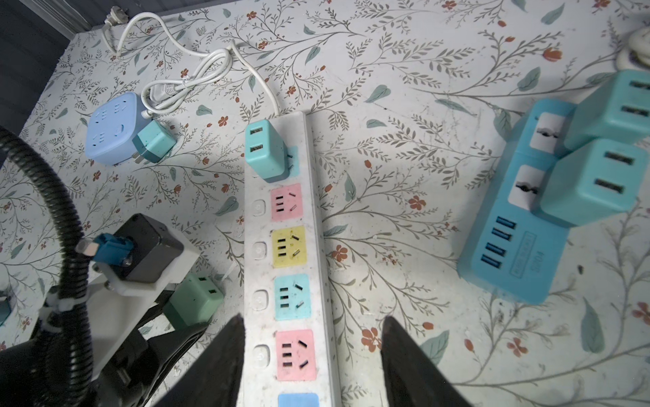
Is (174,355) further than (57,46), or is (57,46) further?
(57,46)

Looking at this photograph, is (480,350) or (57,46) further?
(57,46)

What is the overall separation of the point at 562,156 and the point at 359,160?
163 mm

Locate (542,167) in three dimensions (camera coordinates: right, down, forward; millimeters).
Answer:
(182, -22, 180)

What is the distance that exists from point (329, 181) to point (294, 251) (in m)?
0.086

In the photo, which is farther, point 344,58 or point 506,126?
point 344,58

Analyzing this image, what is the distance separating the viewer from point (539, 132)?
0.189 metres

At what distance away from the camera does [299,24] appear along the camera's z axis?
0.349 metres

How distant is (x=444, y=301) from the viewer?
0.197m

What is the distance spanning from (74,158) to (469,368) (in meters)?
0.616

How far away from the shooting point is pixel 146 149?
32.0cm

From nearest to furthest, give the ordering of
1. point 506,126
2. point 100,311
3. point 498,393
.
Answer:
point 100,311 → point 498,393 → point 506,126

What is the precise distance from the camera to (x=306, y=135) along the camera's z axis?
251 mm

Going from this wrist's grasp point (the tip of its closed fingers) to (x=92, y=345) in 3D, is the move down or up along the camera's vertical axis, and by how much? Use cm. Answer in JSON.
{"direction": "down", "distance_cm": 2.9}

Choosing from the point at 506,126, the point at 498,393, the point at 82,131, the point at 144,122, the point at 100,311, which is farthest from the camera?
the point at 82,131

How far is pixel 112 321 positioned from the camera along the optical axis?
5.65 inches

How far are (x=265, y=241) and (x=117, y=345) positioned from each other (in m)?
0.121

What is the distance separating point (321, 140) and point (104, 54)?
0.544 m

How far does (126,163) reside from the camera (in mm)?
361

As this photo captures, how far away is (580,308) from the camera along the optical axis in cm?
17.3

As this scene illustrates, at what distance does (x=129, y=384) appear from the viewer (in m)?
0.154

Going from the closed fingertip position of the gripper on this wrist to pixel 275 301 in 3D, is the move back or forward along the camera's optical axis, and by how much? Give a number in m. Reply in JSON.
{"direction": "forward", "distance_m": 0.112}

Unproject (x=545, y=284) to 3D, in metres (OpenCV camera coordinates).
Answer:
(0.163, 0.057, 0.159)

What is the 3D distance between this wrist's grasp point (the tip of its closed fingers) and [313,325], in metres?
0.109

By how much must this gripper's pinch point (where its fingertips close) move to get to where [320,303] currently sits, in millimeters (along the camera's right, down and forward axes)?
(8, 34, 101)

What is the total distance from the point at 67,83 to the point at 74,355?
2.036 ft

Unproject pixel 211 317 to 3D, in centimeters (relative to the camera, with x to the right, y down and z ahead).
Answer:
(-11.0, 12.2, 24.9)
